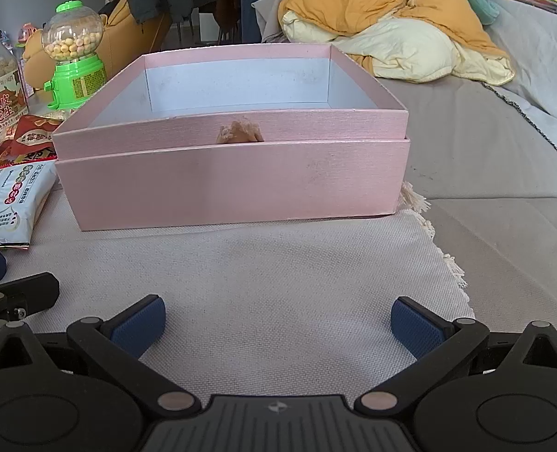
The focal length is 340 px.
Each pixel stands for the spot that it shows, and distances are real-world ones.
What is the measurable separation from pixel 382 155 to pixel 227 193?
88mm

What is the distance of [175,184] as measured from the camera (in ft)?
0.594

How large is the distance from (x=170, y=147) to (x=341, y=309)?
0.385ft

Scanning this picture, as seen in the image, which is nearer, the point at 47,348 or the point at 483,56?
the point at 47,348

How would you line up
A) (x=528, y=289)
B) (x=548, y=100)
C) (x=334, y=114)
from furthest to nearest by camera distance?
(x=548, y=100) > (x=528, y=289) > (x=334, y=114)

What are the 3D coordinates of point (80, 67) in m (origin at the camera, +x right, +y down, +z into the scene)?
(-0.255, -0.202, 0.355)

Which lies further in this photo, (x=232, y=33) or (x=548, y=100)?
(x=232, y=33)

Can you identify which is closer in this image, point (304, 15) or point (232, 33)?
point (304, 15)

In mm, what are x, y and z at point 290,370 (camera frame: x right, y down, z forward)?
(5, 59, 131)

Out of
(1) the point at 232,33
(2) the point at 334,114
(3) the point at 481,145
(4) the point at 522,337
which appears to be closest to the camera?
(4) the point at 522,337

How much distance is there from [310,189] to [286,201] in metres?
0.015

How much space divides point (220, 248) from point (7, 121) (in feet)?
1.287

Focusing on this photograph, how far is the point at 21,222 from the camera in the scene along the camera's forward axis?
179 mm

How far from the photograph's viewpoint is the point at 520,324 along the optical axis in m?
0.216

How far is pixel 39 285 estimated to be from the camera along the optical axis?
0.456 feet

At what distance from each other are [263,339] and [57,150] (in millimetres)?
149

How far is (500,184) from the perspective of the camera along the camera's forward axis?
0.410 metres

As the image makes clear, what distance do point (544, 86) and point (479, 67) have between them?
0.186m

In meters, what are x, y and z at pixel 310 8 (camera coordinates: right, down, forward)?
(0.094, -0.638, 0.863)

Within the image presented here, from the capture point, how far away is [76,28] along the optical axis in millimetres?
323

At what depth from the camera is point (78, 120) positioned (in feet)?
0.611

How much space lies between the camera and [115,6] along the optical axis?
4.050 feet

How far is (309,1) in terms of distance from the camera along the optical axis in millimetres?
859
